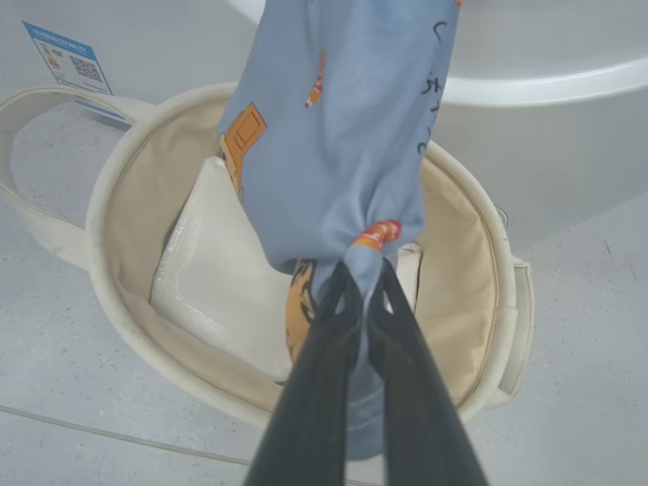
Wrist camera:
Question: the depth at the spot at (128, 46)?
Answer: roughly 33.2 cm

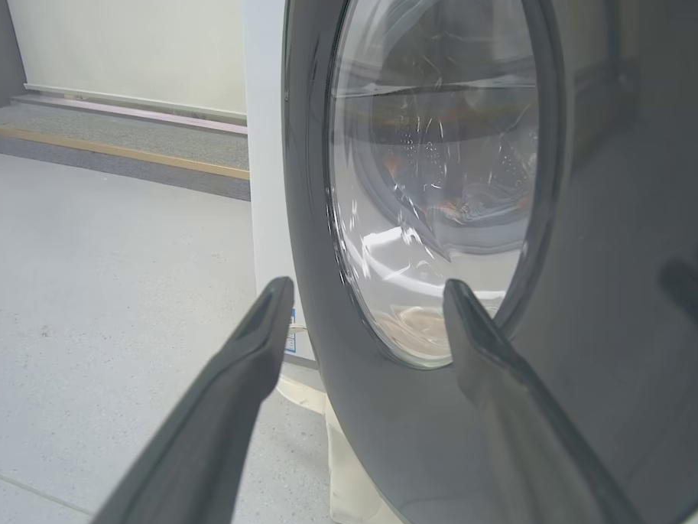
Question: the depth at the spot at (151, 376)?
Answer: roughly 70.6 cm

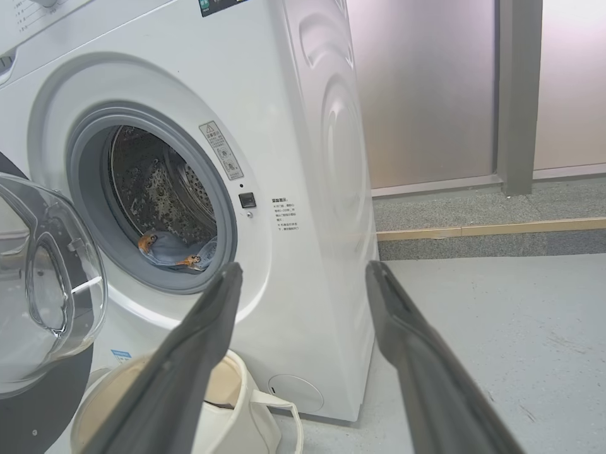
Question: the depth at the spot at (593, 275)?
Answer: roughly 83.1 cm

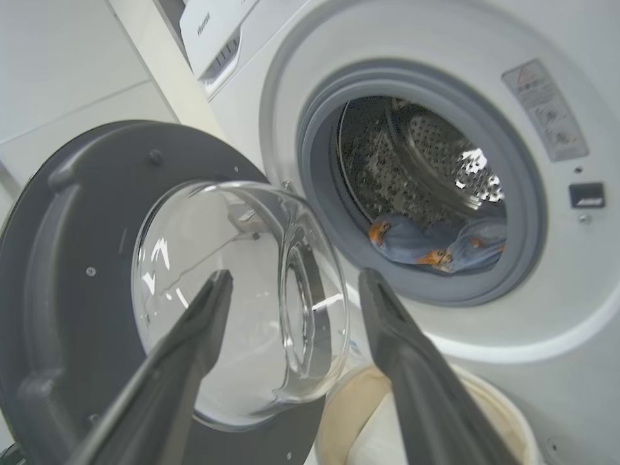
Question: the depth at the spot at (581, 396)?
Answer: roughly 35.1 cm

